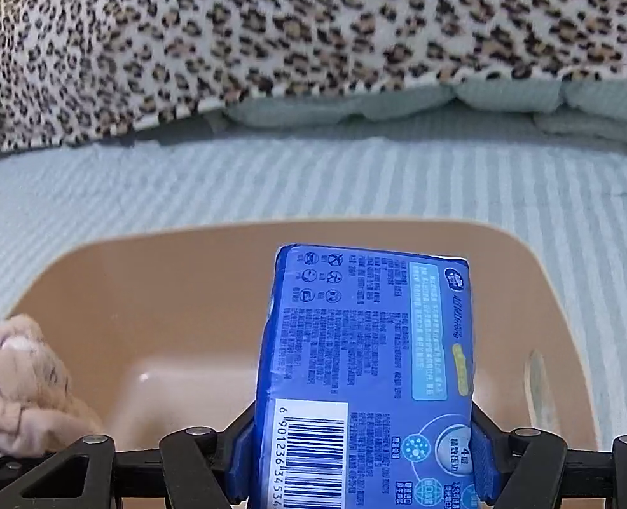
the blue packet at (368, 365) camera distance - 11.4 cm
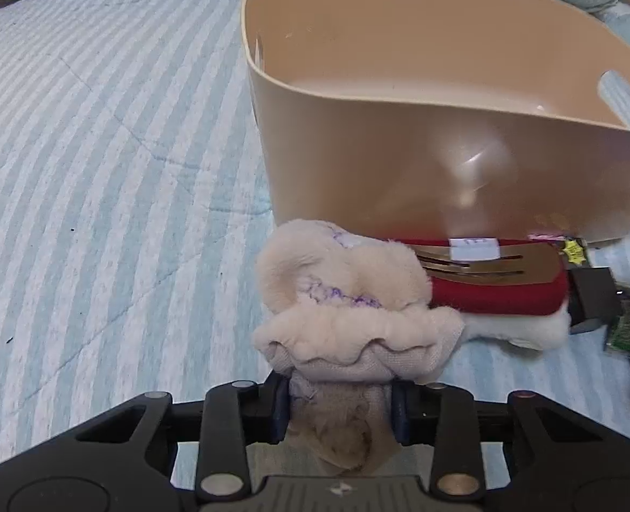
the spot at (205, 226) camera distance - 22.8 cm
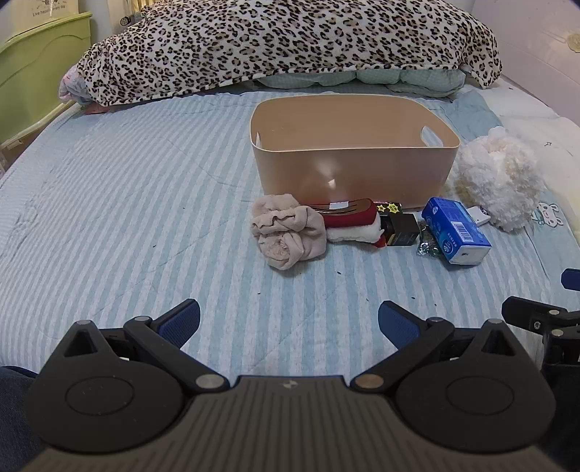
the bin at (353, 159) camera distance - 28.9 cm
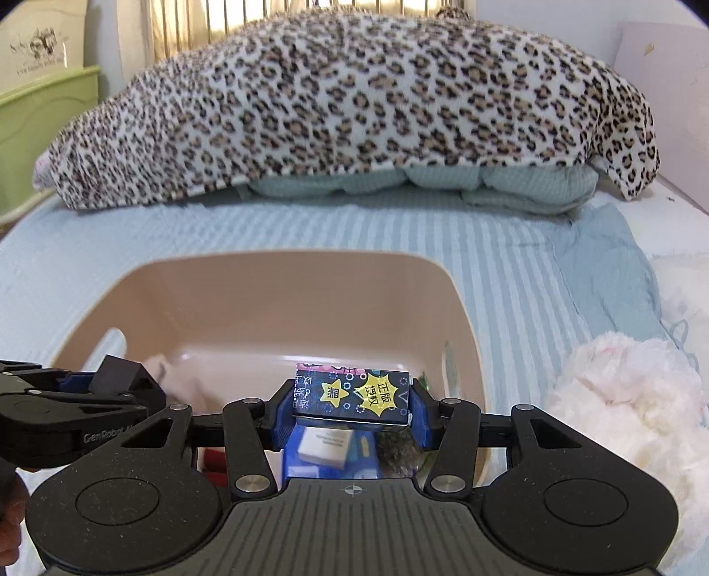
the dark starred box at (352, 394) camera distance - 12.1 cm
